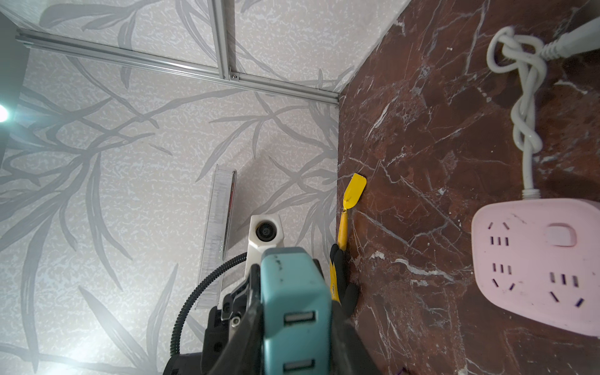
Of the two, the point at <164, 139> and the point at <517, 69>, the one nearest the camera is the point at <517, 69>.
Depth comparison of the point at <280, 357> and the point at <121, 347>: the farther is the point at <121, 347>.
Along the camera's viewing axis, the point at <266, 206> is 713 millimetres out.
